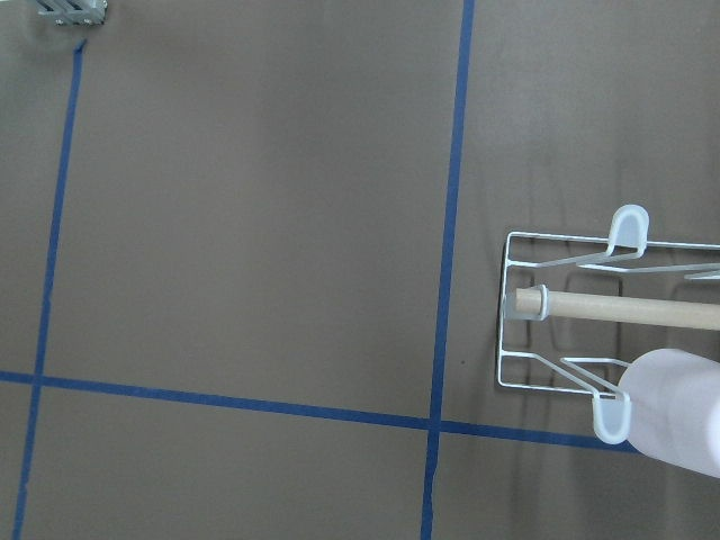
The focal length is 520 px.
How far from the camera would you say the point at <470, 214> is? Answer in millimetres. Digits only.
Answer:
469
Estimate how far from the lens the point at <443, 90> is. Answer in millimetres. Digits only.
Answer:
485
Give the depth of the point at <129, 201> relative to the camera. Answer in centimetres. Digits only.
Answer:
52.2
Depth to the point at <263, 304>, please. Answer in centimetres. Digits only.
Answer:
49.1
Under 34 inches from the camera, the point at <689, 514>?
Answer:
Yes.
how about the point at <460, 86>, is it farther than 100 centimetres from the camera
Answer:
No.
